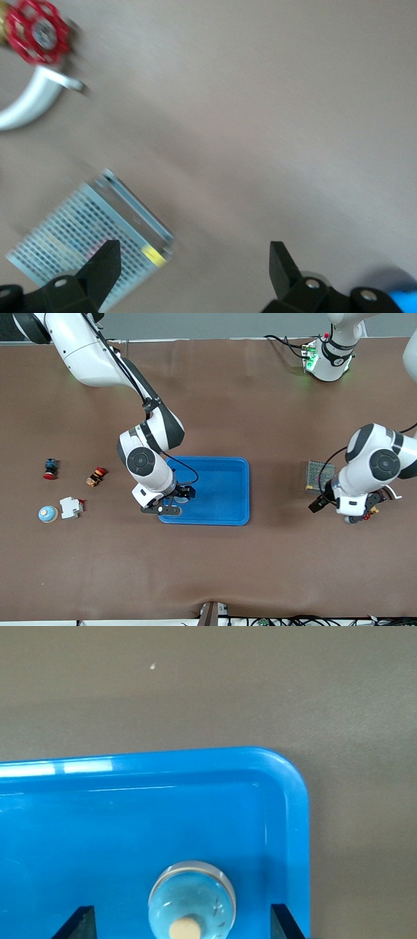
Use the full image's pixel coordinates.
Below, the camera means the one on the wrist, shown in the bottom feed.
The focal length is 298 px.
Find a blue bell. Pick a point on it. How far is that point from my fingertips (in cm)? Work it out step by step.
Where the fingertips would meet: pixel (182, 910), depth ≈ 16.4 cm
Blue bell: pixel (191, 907), depth ≈ 18.9 cm
Ahead = object depth - fingertip depth = 18.9 - 16.4 = 2.5 cm
Right of the fingertips ≈ 0.4 cm
Down from the fingertips ≈ 0.7 cm
Straight-line distance = √(ahead² + right² + down²) = √(2.5² + 0.4² + 0.7²) = 2.6 cm
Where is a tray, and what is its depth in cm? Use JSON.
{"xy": [292, 816], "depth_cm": 18.2}
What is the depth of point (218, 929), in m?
0.192
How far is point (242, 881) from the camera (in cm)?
22.1
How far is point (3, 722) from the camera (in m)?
0.227
